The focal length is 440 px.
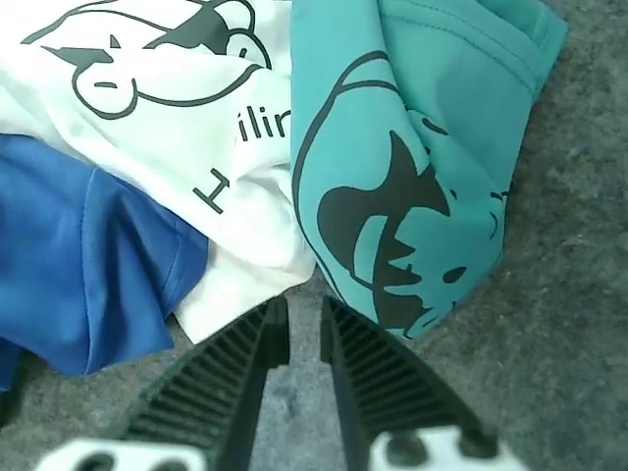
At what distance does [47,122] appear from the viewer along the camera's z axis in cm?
18.9

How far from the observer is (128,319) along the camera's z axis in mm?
218

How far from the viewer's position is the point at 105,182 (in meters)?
0.192

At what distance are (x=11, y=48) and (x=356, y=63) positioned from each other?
0.149 metres

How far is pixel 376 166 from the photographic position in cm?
15.3

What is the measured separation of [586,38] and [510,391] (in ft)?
0.613

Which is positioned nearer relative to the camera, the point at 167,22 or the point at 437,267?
the point at 437,267

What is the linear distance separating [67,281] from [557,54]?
24.9cm

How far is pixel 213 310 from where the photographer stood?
0.782 feet

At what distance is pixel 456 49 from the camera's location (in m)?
0.168

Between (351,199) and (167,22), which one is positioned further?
(167,22)

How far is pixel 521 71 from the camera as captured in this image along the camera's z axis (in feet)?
0.620

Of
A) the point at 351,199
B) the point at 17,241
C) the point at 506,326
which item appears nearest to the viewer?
the point at 351,199

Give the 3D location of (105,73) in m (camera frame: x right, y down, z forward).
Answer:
(-0.092, -0.073, 0.197)

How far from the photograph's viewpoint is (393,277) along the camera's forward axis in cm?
17.2

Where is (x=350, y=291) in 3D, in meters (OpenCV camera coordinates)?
(0.016, 0.023, 0.187)

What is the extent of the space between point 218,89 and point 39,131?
7.8cm

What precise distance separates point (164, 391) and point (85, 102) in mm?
157

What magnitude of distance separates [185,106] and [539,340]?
0.708ft

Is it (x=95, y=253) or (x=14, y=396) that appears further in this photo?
(x=14, y=396)

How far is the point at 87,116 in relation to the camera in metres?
0.200

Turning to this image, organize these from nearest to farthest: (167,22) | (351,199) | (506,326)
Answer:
(351,199) → (167,22) → (506,326)

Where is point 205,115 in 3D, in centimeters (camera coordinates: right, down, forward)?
(-5.0, -5.7, 20.8)
